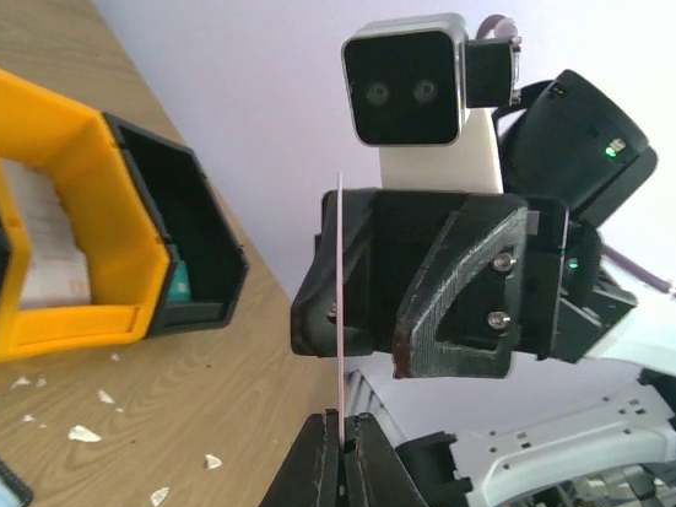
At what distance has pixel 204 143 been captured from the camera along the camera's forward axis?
29.20 inches

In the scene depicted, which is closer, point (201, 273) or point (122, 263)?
point (122, 263)

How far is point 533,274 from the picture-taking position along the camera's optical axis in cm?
18.7

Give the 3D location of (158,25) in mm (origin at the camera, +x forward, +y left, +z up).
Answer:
(723, 267, 340)

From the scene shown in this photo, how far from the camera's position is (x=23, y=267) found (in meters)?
0.249

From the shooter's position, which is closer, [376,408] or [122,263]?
[122,263]

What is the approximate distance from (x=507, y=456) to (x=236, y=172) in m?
0.536

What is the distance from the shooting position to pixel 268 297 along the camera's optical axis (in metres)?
0.658

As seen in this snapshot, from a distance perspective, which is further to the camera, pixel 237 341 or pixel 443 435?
pixel 237 341

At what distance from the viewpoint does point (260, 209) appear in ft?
2.443

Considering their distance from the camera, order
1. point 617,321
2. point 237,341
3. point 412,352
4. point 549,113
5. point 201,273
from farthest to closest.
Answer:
point 237,341
point 201,273
point 617,321
point 549,113
point 412,352

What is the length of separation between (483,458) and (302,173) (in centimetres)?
46.1

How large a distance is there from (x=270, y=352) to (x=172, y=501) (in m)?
0.251

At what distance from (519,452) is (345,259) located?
359 millimetres

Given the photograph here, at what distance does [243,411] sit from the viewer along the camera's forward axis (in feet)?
1.547

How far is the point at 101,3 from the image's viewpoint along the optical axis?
73.4 centimetres

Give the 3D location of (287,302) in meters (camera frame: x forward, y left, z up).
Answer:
(0.703, 0.073, -0.072)

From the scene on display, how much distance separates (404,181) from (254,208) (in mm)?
560

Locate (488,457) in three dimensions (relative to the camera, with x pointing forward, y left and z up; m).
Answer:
(0.435, -0.139, -0.188)

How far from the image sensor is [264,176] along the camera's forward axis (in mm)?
733

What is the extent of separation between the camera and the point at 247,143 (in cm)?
72.9

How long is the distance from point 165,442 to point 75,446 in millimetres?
76

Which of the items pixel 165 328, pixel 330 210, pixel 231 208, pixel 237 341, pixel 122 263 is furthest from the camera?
pixel 231 208
